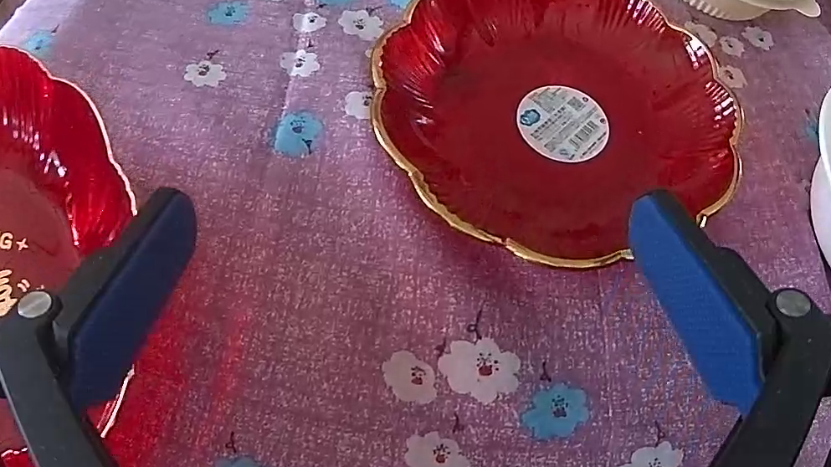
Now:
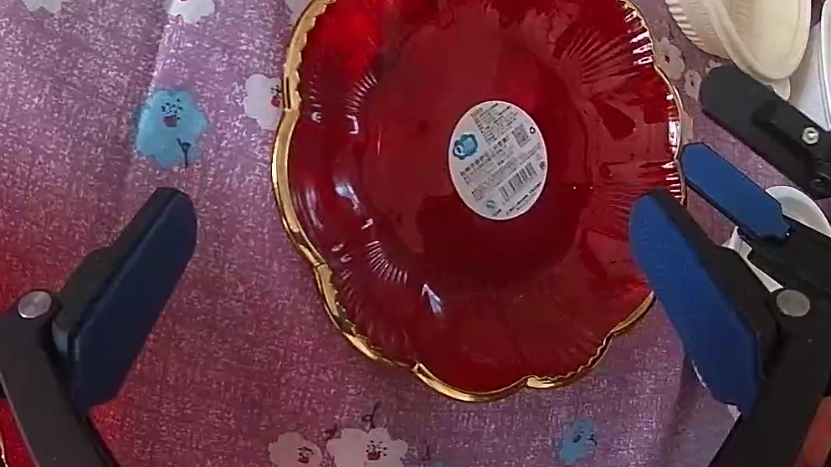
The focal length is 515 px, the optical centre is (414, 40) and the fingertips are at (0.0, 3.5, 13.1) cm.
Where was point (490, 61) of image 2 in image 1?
[534, 61]
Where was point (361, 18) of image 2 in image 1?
[420, 43]
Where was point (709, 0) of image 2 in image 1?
out of view
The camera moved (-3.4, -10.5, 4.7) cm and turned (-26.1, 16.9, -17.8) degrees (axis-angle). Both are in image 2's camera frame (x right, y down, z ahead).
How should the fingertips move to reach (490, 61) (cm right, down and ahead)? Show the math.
Match in image 1: (534, 61)
Lens distortion: small
Corrected for the turn = (534, 61) rotated by (26.1, -16.9, 17.8) degrees = (409, -167)
Parallax in y = -167 − 61 = -228 px
Pixels from centre = -167 − 40 = -207 px
Depth = (focal length × move down − pixels from centre × move ahead) / parallax = (515 × (-10.5) − (-207) × 4.7) / (-228) = (-5407.5 − (-972.9)) / (-228) = -4434.6 / (-228) = 19.5 cm
Right of the camera = (x − centre x) × depth / focal length = (490 − 414) × 19.5 / 515 = 2.9 cm
Down from the camera = (y − centre y) × depth / focal length = (61 − 40) × 19.5 / 515 = 0.8 cm
Offset = (right, down, depth) − fingertips = (2.9, 0.8, 19.5) − (0.0, 3.5, 13.1) = (2.9, -2.7, 6.4) cm
Is that point where the fingertips would close? no
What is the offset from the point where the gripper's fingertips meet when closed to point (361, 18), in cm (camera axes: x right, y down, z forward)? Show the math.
Match in image 1: (420, 43)
Lens distortion: small
Corrected for the turn = (420, 43) rotated by (26.1, -16.9, 17.8) degrees = (295, -236)
Parallax in y = -236 − 18 = -254 px
Pixels from centre = -236 − 40 = -276 px
Depth = (focal length × move down − pixels from centre × move ahead) / parallax = (515 × (-10.5) − (-276) × 4.7) / (-254) = (-5407.5 − (-1297.2)) / (-254) = -4110.3 / (-254) = 16.2 cm
Right of the camera = (x − centre x) × depth / focal length = (361 − 414) × 16.2 / 515 = -1.7 cm
Down from the camera = (y − centre y) × depth / focal length = (18 − 40) × 16.2 / 515 = -0.7 cm
Offset = (right, down, depth) − fingertips = (-1.7, -0.7, 16.2) − (0.0, 3.5, 13.1) = (-1.7, -4.2, 3.1) cm
Is that point where the fingertips would close? no
